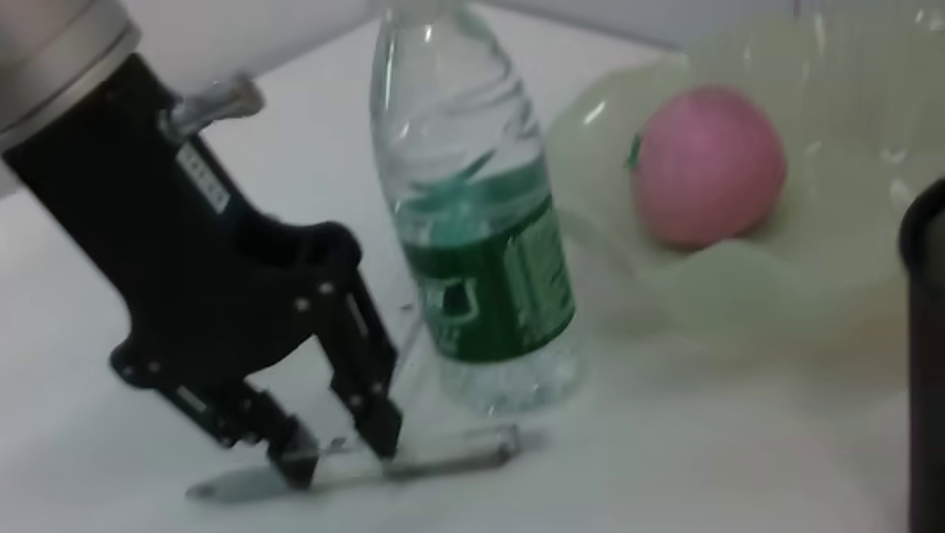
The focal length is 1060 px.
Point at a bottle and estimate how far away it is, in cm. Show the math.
Pixel: (459, 136)
Edges: (390, 203), (546, 172)
Span in pixels = √((546 - 390)² + (203 - 172)²) = 159 px
Physical span ≈ 5.7 cm
Distance = focal length × physical span / span in pixels = 1060 × 5.7 / 159 = 38.0 cm
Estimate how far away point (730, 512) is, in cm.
35.9
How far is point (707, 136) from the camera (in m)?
0.448
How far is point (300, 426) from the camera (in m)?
0.422
